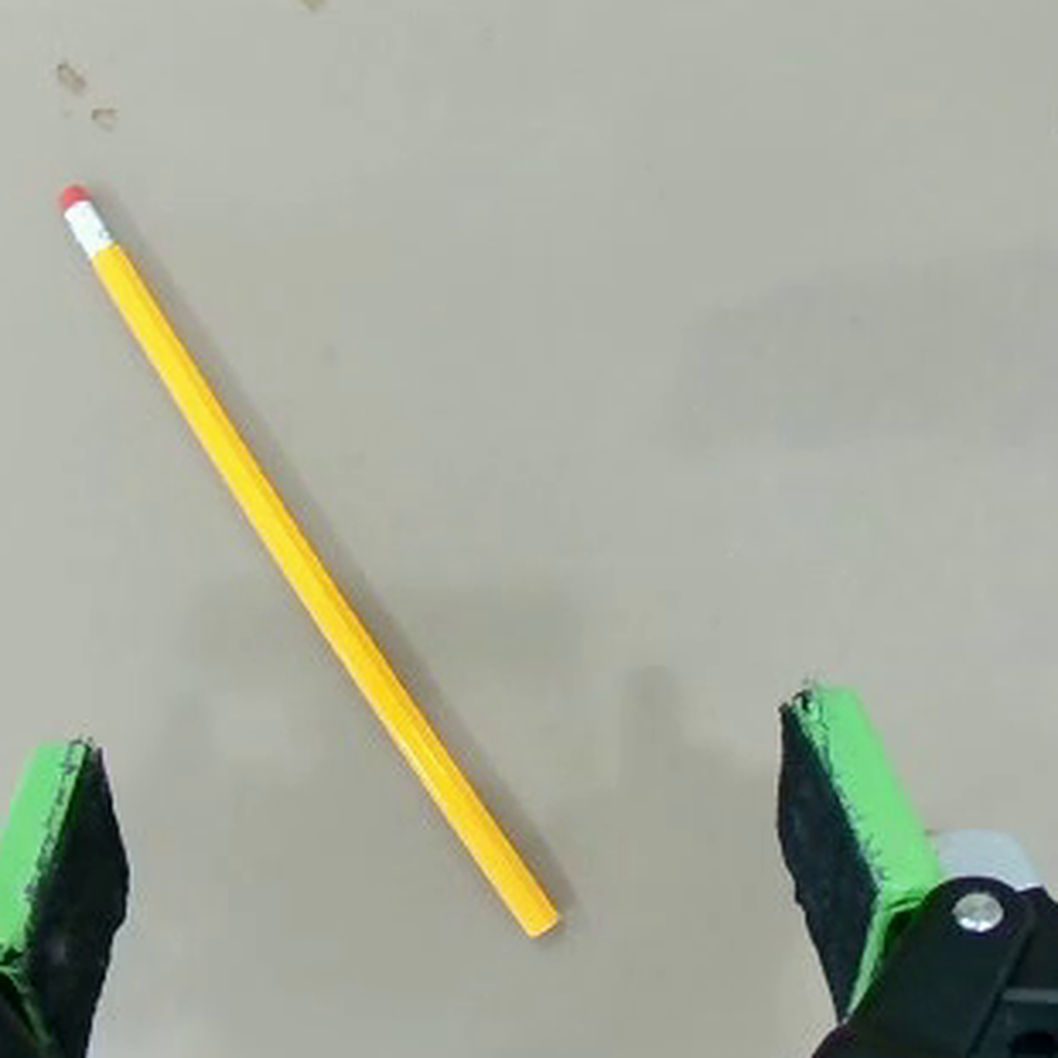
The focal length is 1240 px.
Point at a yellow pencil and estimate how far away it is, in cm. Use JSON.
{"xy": [312, 564], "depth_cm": 24.6}
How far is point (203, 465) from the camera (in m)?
0.257
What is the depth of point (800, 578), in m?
0.235
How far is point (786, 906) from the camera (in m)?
0.228
